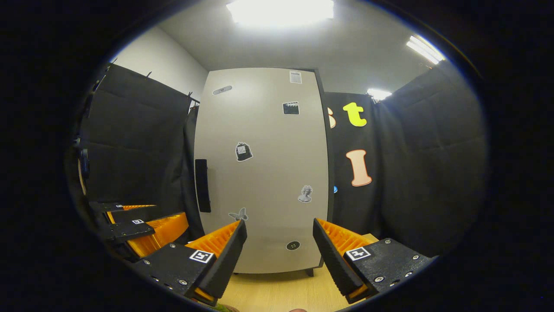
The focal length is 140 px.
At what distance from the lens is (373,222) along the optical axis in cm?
74.5

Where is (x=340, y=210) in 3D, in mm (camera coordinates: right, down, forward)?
(415, 386, 797)

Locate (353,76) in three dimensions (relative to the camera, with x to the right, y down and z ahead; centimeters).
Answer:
(85.4, -105.1, 111.9)

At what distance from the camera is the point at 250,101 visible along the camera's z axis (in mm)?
315

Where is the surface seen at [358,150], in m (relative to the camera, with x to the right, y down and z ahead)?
(0.589, -0.077, 0.896)

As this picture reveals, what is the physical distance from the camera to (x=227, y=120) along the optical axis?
304 mm

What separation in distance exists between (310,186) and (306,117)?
0.188 m

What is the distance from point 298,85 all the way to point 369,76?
1.502 m

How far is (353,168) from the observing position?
864 mm

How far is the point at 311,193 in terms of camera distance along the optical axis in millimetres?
307

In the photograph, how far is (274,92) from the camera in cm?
32.4

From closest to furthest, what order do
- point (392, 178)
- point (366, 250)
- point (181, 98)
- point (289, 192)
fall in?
1. point (366, 250)
2. point (289, 192)
3. point (392, 178)
4. point (181, 98)

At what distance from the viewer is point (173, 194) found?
0.747 metres

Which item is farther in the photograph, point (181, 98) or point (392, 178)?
point (181, 98)

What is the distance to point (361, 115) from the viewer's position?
961 millimetres

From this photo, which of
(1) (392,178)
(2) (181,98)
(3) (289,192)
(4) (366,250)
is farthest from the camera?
(2) (181,98)

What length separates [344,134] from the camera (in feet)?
3.071

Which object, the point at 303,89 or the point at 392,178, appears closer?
the point at 303,89

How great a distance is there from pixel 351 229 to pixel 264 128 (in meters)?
0.949

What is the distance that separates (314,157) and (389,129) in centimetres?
97.4

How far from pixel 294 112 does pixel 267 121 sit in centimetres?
7.5

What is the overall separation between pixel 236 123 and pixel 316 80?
27.9 centimetres
